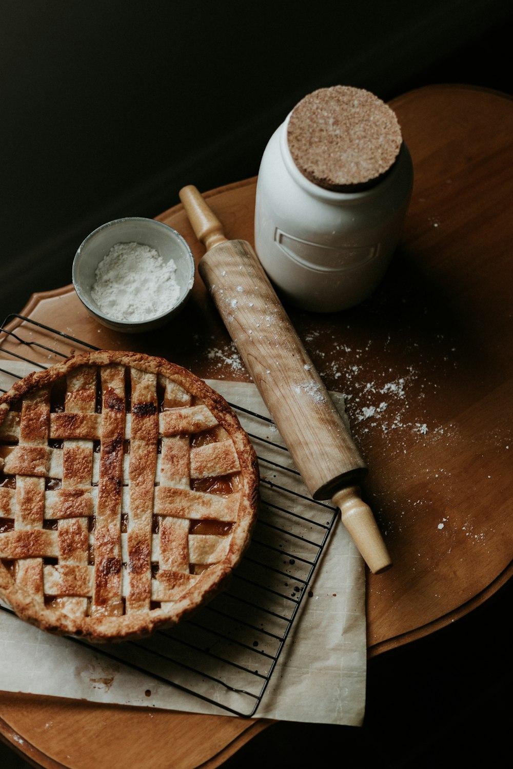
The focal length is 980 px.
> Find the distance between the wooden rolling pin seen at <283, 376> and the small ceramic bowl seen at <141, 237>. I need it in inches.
8.1 in
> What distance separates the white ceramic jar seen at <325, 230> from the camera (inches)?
33.2 in
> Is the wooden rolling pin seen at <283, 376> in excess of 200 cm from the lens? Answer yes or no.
No
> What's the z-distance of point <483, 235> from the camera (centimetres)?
101.8 cm
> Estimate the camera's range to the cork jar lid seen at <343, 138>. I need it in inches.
32.3 in
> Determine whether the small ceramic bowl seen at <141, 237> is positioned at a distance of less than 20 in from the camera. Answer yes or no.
No
